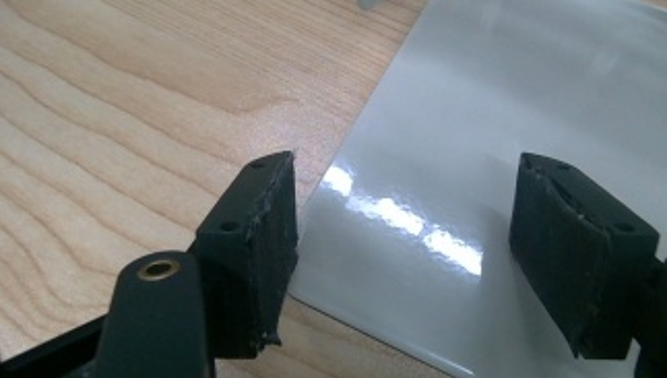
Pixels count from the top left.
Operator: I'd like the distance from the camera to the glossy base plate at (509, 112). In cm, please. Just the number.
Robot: 12.5
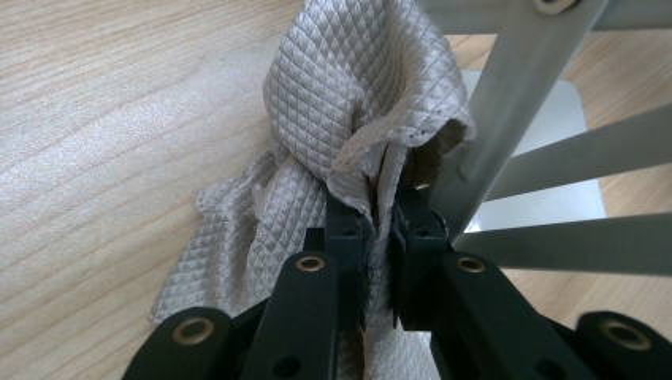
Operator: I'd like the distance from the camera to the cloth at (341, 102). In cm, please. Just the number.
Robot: 9.4
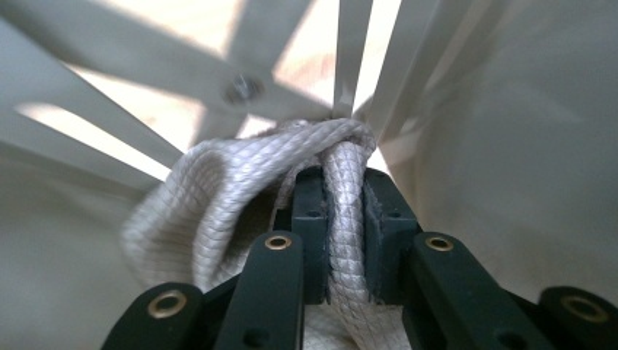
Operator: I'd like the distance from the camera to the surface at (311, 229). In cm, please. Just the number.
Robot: 7.9
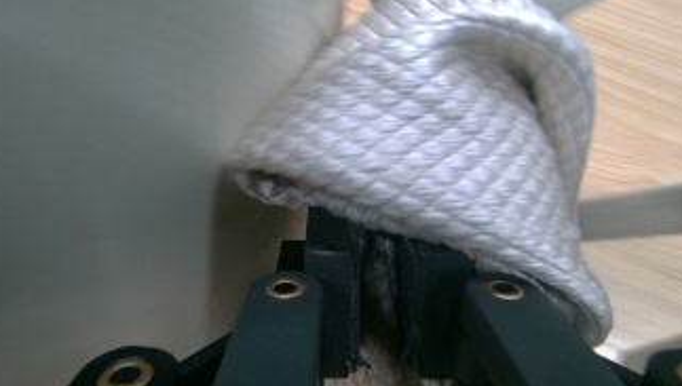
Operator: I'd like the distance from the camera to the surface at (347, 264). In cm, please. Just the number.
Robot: 8.0
